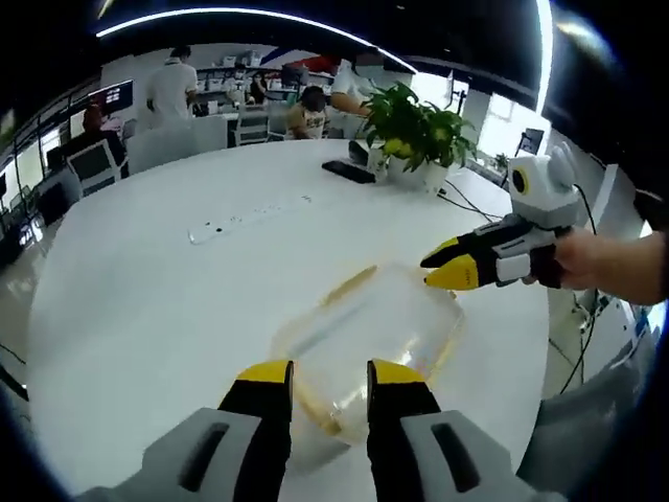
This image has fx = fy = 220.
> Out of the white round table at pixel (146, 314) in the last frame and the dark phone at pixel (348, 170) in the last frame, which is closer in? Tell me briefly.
The white round table is closest.
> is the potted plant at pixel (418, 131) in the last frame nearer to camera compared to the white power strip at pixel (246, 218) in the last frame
no
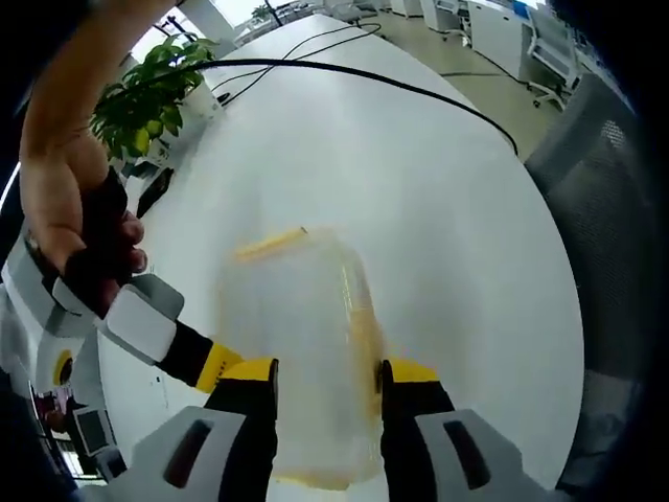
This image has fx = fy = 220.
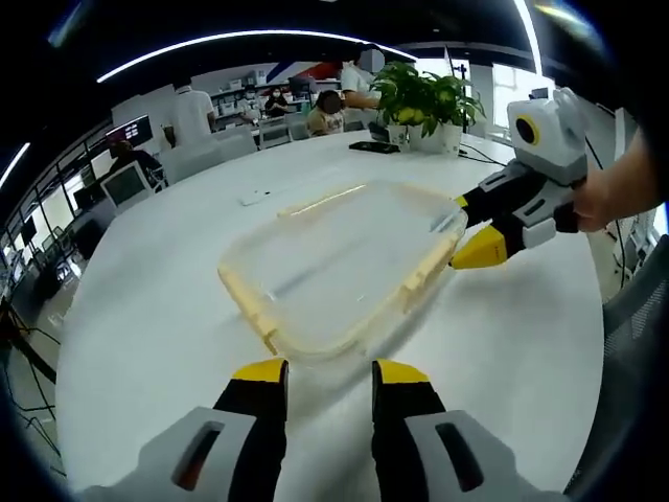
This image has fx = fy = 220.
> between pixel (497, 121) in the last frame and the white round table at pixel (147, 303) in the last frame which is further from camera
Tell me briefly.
Pixel (497, 121) in the last frame, I'd say.
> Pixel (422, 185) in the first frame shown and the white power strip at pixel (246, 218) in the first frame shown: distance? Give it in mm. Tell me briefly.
Somewhere around 521 mm.
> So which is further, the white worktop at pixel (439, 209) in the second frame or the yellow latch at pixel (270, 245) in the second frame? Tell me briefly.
Probably the yellow latch.
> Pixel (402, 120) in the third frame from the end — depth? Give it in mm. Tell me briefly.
Pixel (402, 120) in the third frame from the end sits about 505 mm away.
